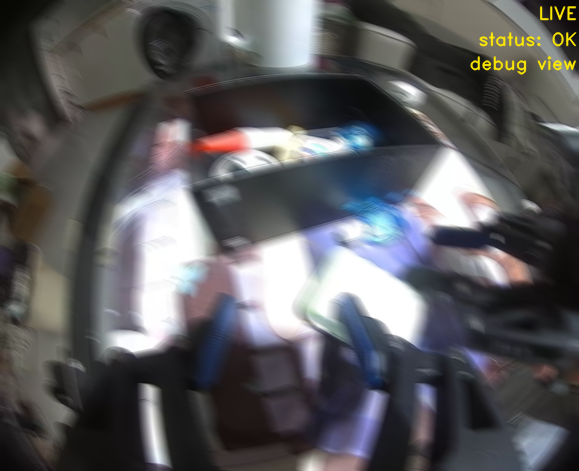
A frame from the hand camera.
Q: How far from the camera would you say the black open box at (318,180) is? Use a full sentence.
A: The distance from the camera to the black open box at (318,180) is 117 millimeters.
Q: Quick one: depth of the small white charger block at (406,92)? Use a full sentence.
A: From the look of it, the small white charger block at (406,92) is 292 millimeters from the camera.
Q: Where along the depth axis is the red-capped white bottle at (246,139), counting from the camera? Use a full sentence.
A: From where the picture was taken, the red-capped white bottle at (246,139) is about 171 millimeters away.
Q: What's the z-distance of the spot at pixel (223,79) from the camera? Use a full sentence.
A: The spot at pixel (223,79) has a depth from the camera of 314 millimeters.
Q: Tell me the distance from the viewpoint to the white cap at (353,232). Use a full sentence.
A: The white cap at (353,232) lies at roughly 155 millimeters from the camera.
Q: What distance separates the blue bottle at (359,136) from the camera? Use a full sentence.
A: The blue bottle at (359,136) is at a depth of 182 millimeters.
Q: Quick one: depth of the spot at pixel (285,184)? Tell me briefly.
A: The spot at pixel (285,184) sits 111 millimeters from the camera.
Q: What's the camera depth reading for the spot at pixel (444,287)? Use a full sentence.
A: The camera sees the spot at pixel (444,287) at a depth of 150 millimeters.
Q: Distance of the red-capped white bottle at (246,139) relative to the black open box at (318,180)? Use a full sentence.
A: The black open box at (318,180) and the red-capped white bottle at (246,139) are 92 millimeters apart.
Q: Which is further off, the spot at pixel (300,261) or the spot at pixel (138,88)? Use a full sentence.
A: Comparing how far the spot at pixel (300,261) and the spot at pixel (138,88) are from the camera, the farther is the spot at pixel (138,88).
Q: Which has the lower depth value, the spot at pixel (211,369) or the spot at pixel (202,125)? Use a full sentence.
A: Measured from the camera, the closer of the spot at pixel (211,369) and the spot at pixel (202,125) is the spot at pixel (211,369).
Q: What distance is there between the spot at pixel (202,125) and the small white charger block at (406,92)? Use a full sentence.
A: A string stretched from the spot at pixel (202,125) to the small white charger block at (406,92) would measure 356 millimeters.
